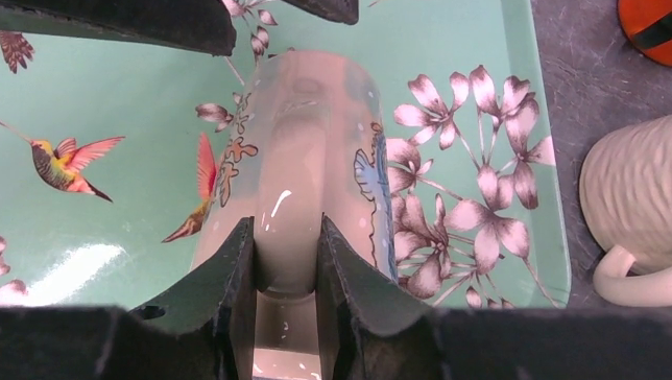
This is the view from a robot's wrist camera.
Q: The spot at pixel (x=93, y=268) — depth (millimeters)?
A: around 240mm
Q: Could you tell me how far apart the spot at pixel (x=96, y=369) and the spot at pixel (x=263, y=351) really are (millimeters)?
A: around 116mm
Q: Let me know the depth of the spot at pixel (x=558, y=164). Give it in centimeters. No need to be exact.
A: around 32cm
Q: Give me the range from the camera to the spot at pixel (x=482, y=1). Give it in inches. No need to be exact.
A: around 13in
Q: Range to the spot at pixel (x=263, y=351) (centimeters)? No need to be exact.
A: around 14cm
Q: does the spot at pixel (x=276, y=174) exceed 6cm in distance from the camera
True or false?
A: true
